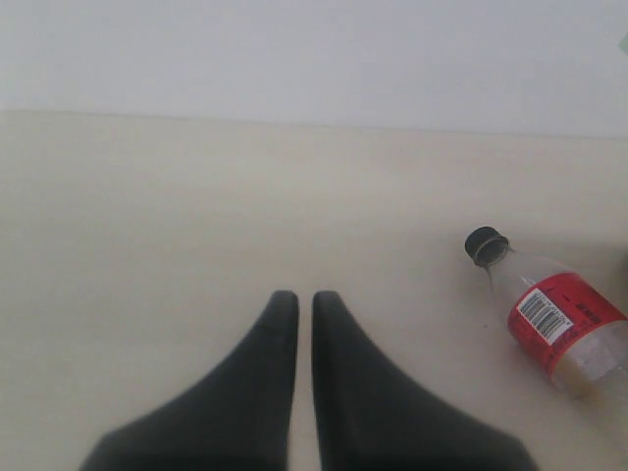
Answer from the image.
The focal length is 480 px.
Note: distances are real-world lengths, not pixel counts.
How far would I have to move to get from the point at (x=329, y=310) to the point at (x=164, y=66) in a straight line? -> Close to 617 millimeters.
I need to know: is the point at (x=55, y=108) over 1000 millimeters from the camera? -> nope
Is the point at (x=132, y=330) nearer than 800 millimeters to the camera or not? -> yep
